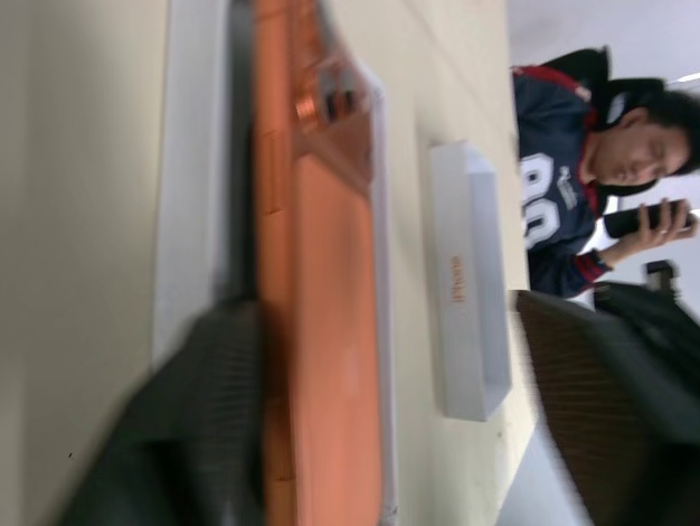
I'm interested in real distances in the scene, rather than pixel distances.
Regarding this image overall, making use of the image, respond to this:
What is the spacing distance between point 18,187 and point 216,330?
0.162 feet

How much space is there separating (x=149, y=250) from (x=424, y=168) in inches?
8.97

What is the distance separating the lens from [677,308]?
15.6 cm

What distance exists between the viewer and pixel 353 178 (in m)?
0.135

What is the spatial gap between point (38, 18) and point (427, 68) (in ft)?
0.916

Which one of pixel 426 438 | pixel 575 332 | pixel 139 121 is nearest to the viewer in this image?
pixel 575 332

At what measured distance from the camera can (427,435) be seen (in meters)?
0.264

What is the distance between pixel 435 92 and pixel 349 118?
0.767 ft

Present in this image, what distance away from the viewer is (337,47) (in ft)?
0.413

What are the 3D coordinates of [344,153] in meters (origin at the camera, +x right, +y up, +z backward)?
(-0.001, 0.031, -0.126)

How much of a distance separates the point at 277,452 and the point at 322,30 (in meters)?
0.104

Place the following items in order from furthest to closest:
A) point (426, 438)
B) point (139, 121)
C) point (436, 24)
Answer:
point (436, 24) → point (426, 438) → point (139, 121)

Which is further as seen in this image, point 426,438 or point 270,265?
point 426,438

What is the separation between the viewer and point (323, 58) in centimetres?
11.6

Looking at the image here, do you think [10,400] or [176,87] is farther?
[176,87]

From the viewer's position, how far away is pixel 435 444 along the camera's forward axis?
0.274 metres

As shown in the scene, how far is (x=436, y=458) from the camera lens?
0.273 metres

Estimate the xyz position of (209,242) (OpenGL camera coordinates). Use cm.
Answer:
(-3.4, 0.5, -10.7)

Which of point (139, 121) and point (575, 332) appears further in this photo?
point (139, 121)

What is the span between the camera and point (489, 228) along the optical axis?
361 mm

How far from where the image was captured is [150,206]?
0.106 metres

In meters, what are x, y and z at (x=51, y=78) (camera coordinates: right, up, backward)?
(-0.062, 0.038, -0.090)
